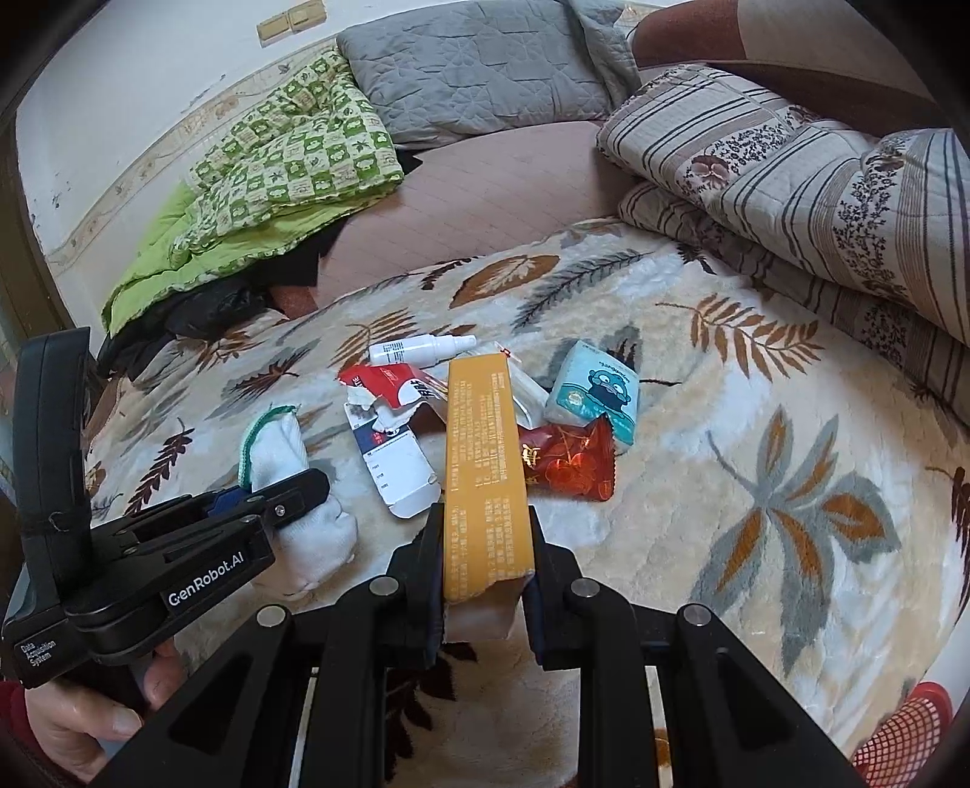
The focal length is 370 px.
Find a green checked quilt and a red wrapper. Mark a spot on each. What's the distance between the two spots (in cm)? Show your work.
Green checked quilt: pixel (284, 157), depth ≈ 45.7 cm
Red wrapper: pixel (570, 459), depth ≈ 18.8 cm
Offset across the image ≈ 60.7 cm
Depth offset = 45.7 − 18.8 = 26.9 cm
Straight-line distance = √(offset across the image² + depth offset²) = √(60.7² + 26.9²) = 66.4 cm
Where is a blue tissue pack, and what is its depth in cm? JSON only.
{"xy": [598, 388], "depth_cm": 21.9}
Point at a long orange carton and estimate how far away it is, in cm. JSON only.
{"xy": [486, 448], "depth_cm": 11.4}
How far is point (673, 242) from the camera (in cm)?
43.2
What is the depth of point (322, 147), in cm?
45.7
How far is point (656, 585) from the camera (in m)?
0.149
